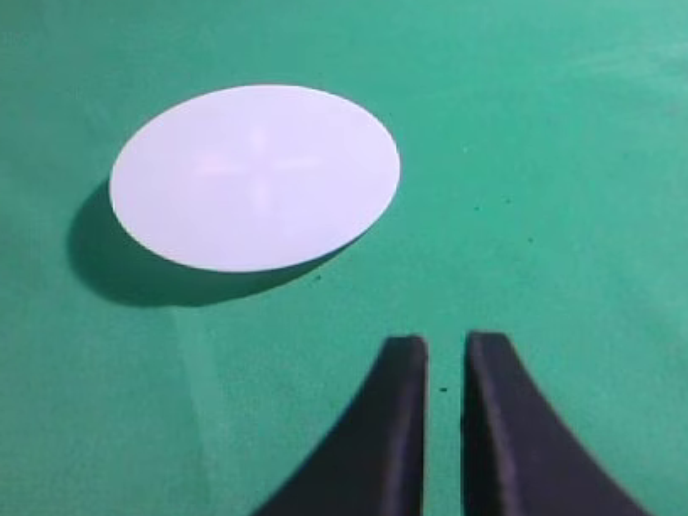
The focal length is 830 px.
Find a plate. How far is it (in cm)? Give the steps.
Pixel: (257, 176)
Endpoints: (110, 188), (399, 168)
Size in the image = sqrt((399 - 110)^2 + (188 - 168)^2) = 290 px
Physical size: about 11.7 cm
Distance from the camera = focal length * physical size / size in the image = 830 * 11.7 / 290 = 33.5 cm
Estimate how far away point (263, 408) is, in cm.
26.5
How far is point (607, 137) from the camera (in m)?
0.350
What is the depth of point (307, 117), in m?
0.373
